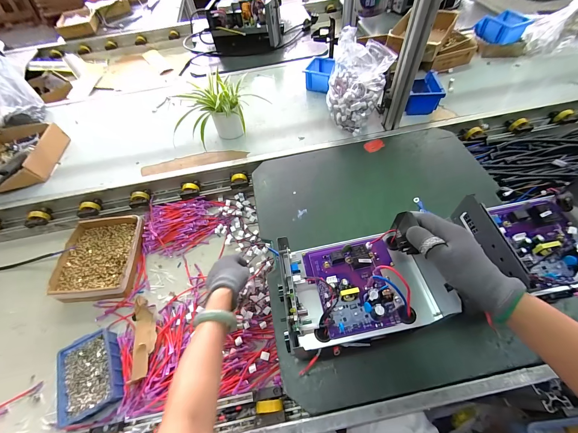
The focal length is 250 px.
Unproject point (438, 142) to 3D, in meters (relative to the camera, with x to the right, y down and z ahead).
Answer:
(0.415, -0.205, 0.702)

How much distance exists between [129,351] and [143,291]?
0.137m

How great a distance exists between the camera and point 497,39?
2.967 ft

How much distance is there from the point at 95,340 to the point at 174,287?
18.1 centimetres

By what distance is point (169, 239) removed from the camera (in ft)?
2.271

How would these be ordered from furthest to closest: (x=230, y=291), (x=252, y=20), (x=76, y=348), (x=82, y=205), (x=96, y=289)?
(x=252, y=20), (x=82, y=205), (x=96, y=289), (x=76, y=348), (x=230, y=291)

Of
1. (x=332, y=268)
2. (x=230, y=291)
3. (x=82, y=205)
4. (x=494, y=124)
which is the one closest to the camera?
(x=332, y=268)

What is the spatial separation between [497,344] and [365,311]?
0.281 m

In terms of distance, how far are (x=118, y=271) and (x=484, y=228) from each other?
77.8cm

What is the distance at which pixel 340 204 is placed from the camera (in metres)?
0.633

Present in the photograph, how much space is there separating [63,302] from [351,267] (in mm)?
731

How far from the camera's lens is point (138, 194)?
73.1cm

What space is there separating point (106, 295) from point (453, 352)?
0.752m

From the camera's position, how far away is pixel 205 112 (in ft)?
2.385

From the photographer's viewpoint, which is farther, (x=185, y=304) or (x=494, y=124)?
(x=494, y=124)

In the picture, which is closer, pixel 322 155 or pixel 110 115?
pixel 322 155

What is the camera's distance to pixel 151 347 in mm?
550

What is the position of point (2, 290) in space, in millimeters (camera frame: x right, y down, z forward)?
(-731, 190, 645)

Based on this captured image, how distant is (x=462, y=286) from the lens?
29.6 cm

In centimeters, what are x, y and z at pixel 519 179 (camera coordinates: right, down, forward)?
(60.8, -9.9, 66.7)

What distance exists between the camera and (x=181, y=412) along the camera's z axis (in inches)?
11.58

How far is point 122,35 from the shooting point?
52.35 inches
